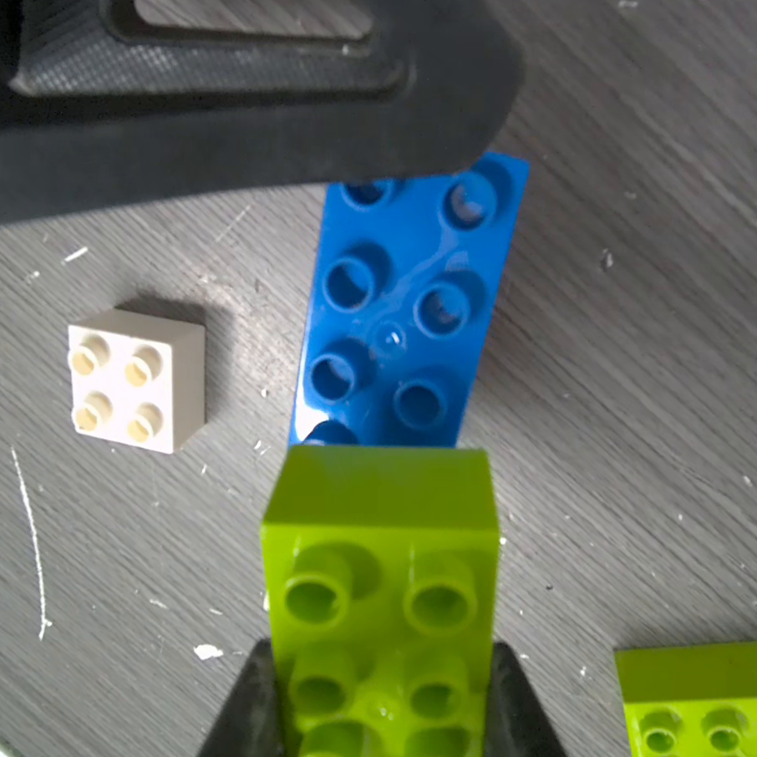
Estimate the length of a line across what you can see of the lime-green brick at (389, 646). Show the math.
Physical span ≈ 2.9 cm
Edges: (273, 646), (491, 646)
Span in the image = 491 − 273 = 218 px
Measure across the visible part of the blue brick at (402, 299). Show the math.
Physical span ≈ 2.8 cm
Edges: (313, 285), (491, 313)
Span in the image = √((491 − 313)² + (313 − 285)²) = 180 px
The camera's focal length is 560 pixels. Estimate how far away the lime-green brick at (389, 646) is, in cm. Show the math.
Distance from the camera = focal length × physical span / span in the image = 560 × 2.9 / 218 = 7.4 cm
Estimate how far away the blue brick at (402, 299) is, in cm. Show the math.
Distance from the camera = focal length × physical span / span in the image = 560 × 2.8 / 180 = 8.7 cm
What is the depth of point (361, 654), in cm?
7.5
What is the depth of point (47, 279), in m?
0.173
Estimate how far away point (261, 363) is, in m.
0.167
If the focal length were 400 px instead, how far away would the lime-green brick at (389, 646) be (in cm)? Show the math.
Distance from the camera = focal length × physical span / span in the image = 400 × 2.9 / 218 = 5.3 cm
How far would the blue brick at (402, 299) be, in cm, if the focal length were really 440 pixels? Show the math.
Distance from the camera = focal length × physical span / span in the image = 440 × 2.8 / 180 = 6.8 cm
